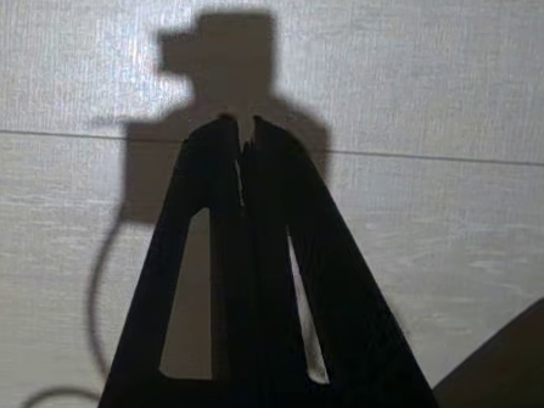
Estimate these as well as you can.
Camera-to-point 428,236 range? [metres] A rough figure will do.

0.55

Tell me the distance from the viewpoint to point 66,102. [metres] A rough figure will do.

0.51

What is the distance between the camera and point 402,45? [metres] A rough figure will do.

0.52

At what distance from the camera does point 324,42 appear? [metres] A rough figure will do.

0.52

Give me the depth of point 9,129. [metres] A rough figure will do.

0.50

